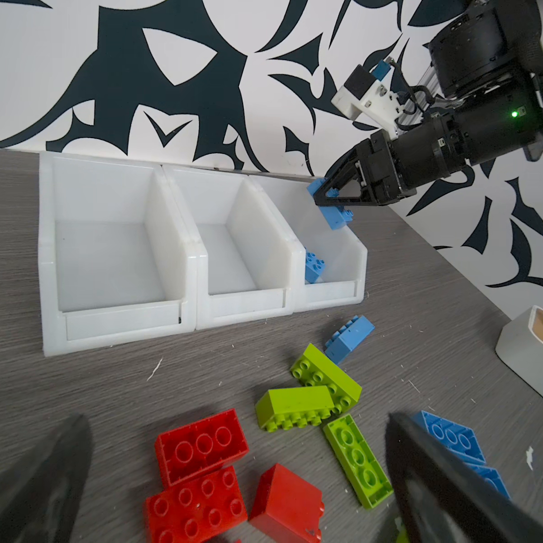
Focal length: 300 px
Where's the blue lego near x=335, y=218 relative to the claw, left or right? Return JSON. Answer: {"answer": "right"}
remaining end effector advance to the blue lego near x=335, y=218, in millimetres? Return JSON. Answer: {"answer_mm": 306}
